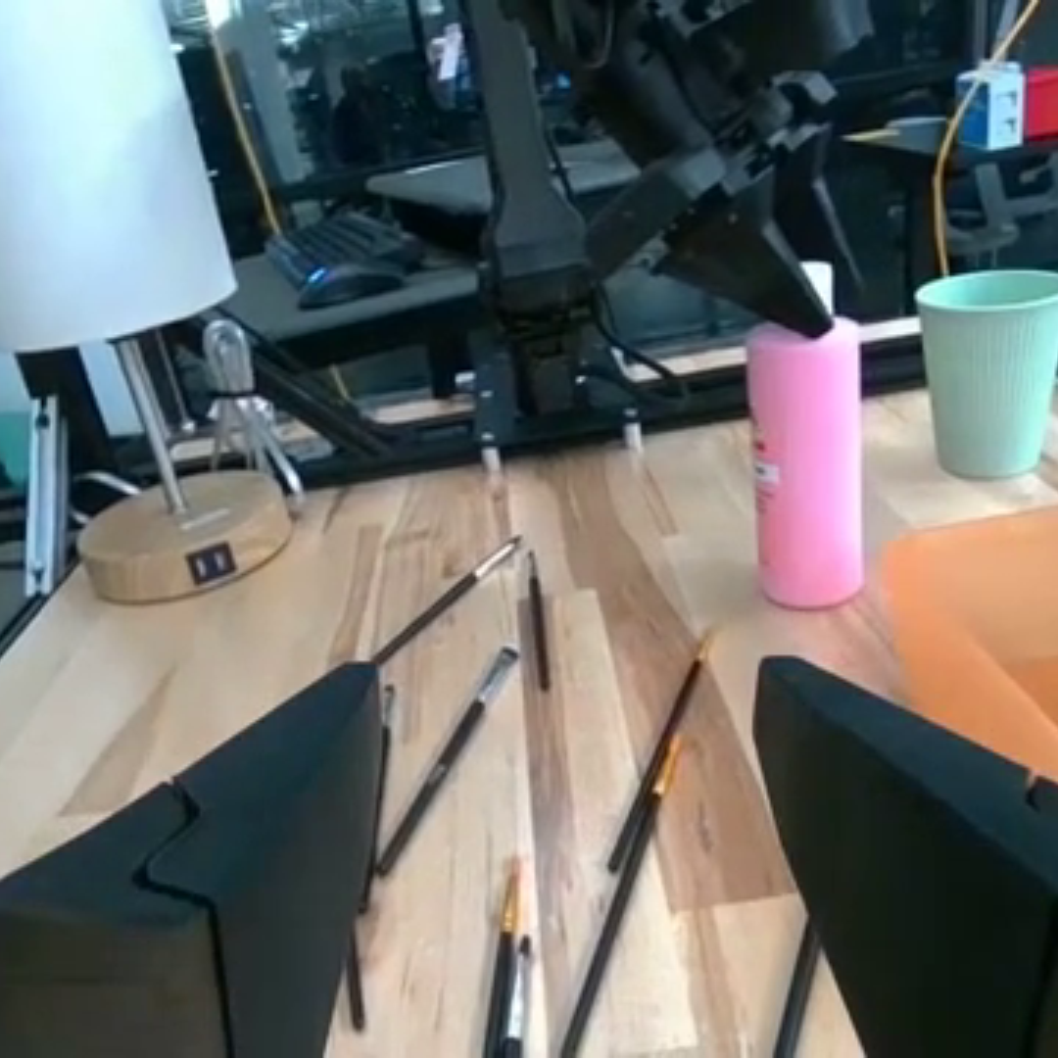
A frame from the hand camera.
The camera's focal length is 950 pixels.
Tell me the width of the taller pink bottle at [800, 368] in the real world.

45 mm

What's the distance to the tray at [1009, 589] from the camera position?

387 mm

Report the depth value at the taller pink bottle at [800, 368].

411 mm

